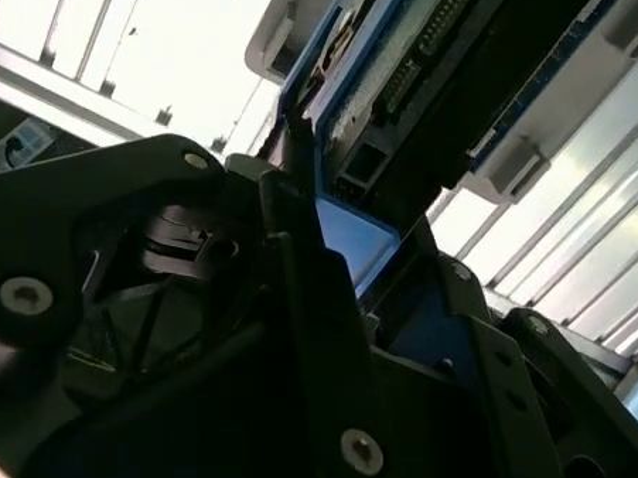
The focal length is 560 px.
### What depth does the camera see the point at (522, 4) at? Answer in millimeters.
97 millimeters

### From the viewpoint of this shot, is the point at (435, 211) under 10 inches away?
no

